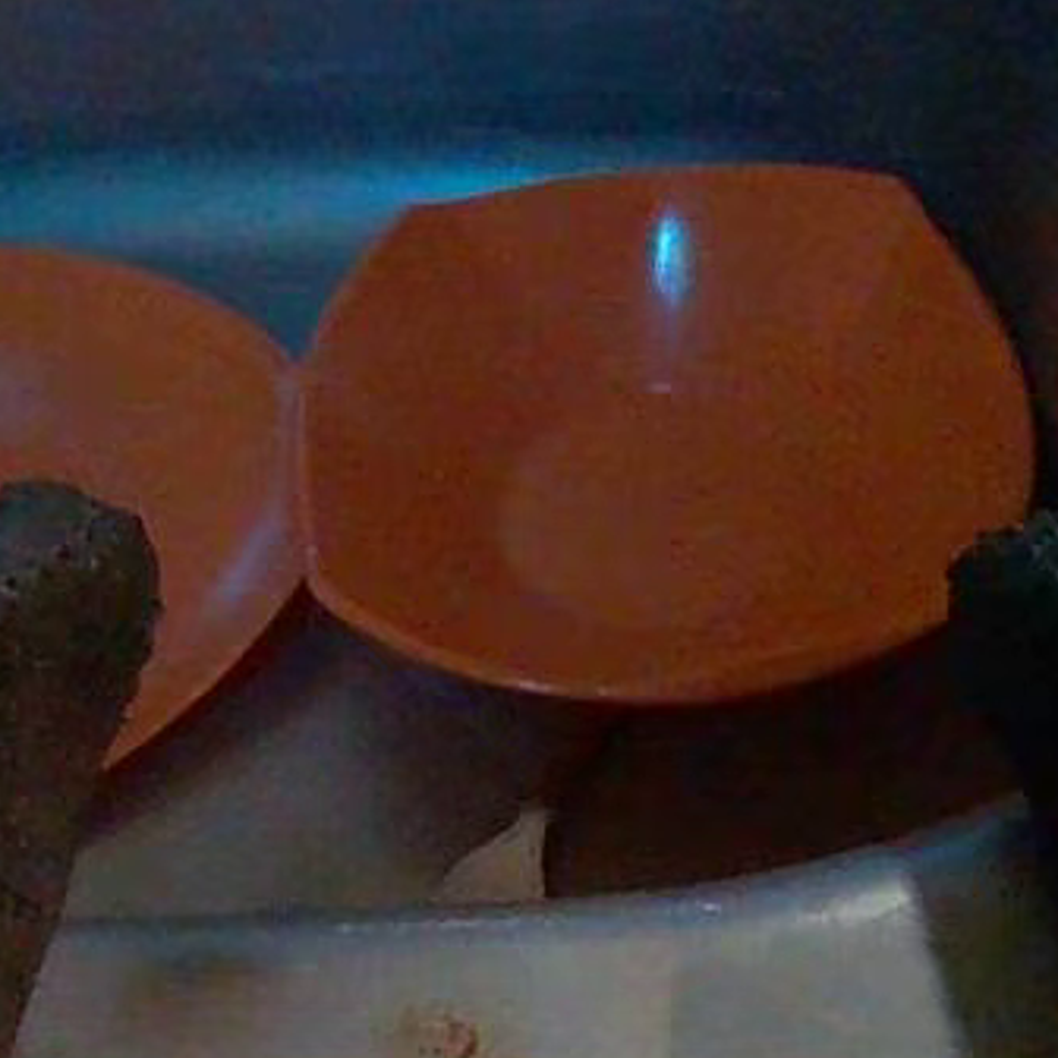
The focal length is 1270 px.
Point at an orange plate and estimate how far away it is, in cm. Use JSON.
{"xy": [662, 436], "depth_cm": 35.8}
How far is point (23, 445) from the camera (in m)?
0.387
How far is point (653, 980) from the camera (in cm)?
9.0
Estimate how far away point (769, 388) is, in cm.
34.5
